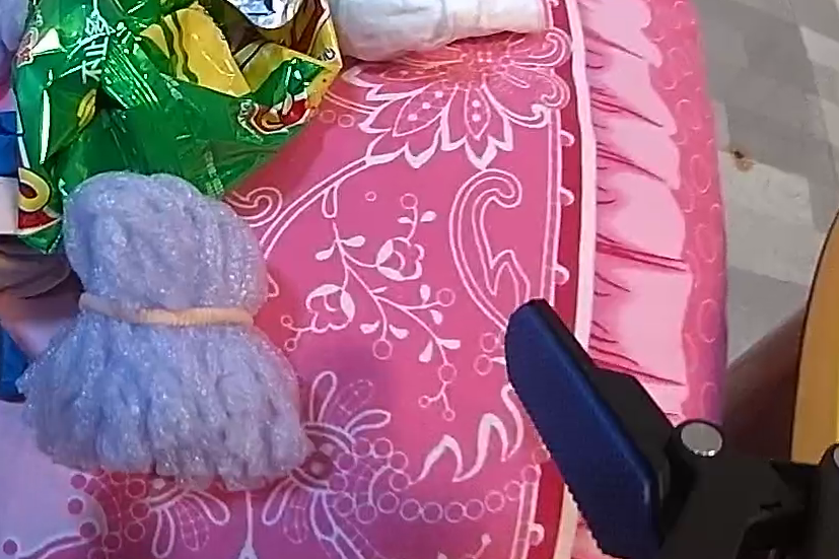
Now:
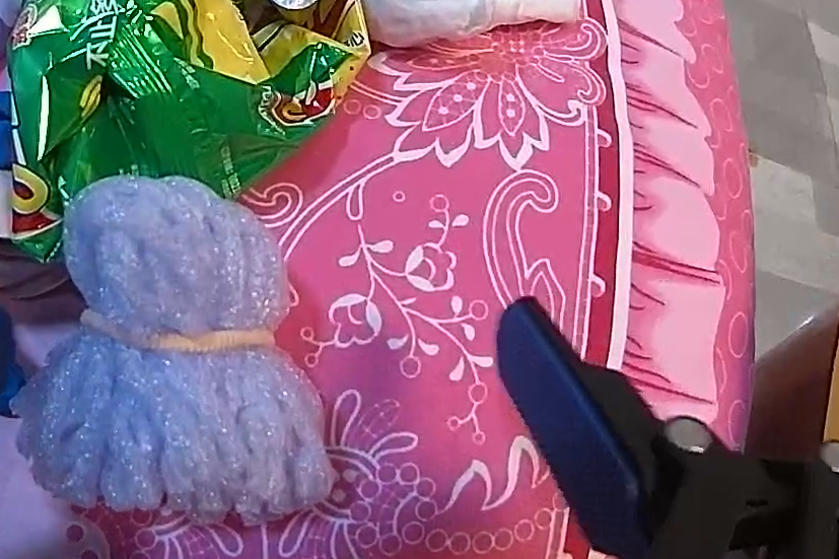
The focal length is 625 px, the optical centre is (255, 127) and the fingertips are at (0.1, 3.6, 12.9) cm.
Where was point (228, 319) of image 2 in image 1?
[208, 298]
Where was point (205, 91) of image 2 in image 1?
[188, 102]
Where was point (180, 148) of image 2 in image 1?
[166, 153]
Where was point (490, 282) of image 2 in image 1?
[457, 272]
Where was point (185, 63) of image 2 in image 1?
[170, 78]
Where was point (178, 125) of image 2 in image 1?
[164, 132]
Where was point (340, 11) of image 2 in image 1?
[313, 29]
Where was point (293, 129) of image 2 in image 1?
[271, 136]
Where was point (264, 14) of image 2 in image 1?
[245, 34]
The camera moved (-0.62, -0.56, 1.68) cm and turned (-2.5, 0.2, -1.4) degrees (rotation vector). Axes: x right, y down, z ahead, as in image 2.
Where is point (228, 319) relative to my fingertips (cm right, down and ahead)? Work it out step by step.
Match in image 1: (208, 298)
Lens distortion: small
Without the rotation = (208, 298) rotated by (2.5, -0.2, 1.4) degrees = (203, 268)
Disparity in y = 268 - 319 = -51 px
Pixels from centre = 268 - 127 = 141 px
Depth = (focal length * move down - pixels from centre * move ahead) / disparity = (625 * (-0.56) - 141 * 1.68) / (-51) = (-350 - 236.88) / (-51) = -586.88 / (-51) = 11.5 cm
Right of the camera ~ -0.5 cm
Down from the camera ~ 3.7 cm
Offset = (right, down, depth) - fingertips = (-0.5, 3.7, 11.5) - (0.1, 3.6, 12.9) = (-0.6, 0.1, -1.4) cm
Between the fingers? yes
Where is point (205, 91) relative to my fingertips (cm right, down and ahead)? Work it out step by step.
Match in image 1: (188, 102)
Lens distortion: small
Without the rotation = (188, 102) rotated by (2.5, -0.2, 1.4) degrees = (187, 73)
Disparity in x = 187 - 205 = -18 px
Pixels from centre = 187 - 255 = -68 px
Depth = (focal length * move right - pixels from centre * move ahead) / disparity = (625 * (-0.62) - (-68) * 1.68) / (-18) = (-387.5 - (-114.24)) / (-18) = -273.26 / (-18) = 15.2 cm
Right of the camera = (x - centre x) * depth / focal length = (205 - 255) * 15.2 / 625 = -1.2 cm
Down from the camera = (y - centre y) * depth / focal length = (91 - 127) * 15.2 / 625 = -0.9 cm
Offset = (right, down, depth) - fingertips = (-1.2, -0.9, 15.2) - (0.1, 3.6, 12.9) = (-1.3, -4.5, 2.3) cm
Between the fingers? no
